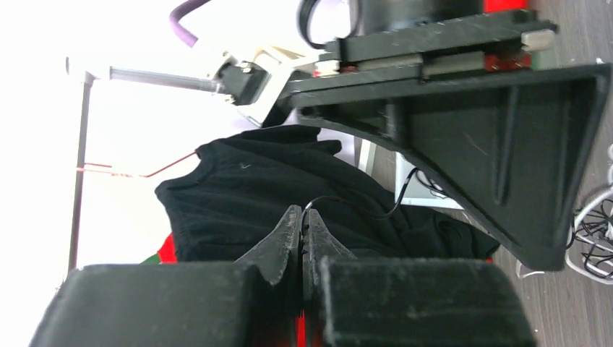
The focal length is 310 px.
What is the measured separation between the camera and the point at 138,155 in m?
0.65

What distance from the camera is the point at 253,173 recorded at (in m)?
0.50

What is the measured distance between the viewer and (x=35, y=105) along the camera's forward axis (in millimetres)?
602

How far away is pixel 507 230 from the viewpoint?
0.397 feet

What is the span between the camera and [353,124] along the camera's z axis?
12.2 centimetres

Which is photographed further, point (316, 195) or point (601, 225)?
point (316, 195)

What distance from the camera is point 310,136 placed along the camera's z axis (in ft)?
2.30

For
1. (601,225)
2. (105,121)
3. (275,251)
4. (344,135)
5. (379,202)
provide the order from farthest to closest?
1. (344,135)
2. (105,121)
3. (379,202)
4. (601,225)
5. (275,251)

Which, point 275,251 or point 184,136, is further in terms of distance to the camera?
point 184,136

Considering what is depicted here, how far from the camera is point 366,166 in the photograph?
70.6 cm

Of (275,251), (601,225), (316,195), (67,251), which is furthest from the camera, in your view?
(316,195)

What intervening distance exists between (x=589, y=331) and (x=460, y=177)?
0.35m

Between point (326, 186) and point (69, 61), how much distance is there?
42.5 centimetres

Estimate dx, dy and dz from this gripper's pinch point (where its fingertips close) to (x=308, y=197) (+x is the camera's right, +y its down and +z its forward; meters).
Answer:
(0.006, 0.019, 0.368)

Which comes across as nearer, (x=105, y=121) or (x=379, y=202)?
(x=379, y=202)

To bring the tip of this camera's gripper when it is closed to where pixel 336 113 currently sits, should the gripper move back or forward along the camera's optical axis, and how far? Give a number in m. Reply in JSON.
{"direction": "back", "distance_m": 0.024}

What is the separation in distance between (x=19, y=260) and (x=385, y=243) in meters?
0.66

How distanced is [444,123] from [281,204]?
36.1 centimetres

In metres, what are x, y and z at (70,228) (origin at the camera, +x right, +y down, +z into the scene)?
(-0.306, 0.069, 0.401)

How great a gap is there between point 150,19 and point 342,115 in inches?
29.64

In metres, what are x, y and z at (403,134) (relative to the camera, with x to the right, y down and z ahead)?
(0.037, -0.015, 0.117)

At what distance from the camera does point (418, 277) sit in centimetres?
3.4

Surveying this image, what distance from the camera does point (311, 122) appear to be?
12.2 cm

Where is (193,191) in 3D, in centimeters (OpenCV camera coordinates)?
(-14.2, 2.0, 39.3)

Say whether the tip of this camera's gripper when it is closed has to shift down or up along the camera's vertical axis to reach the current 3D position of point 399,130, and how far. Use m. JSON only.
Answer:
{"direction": "up", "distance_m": 0.035}

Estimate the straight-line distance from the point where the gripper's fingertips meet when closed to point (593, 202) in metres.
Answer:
0.34

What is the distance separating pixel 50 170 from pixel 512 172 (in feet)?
2.44
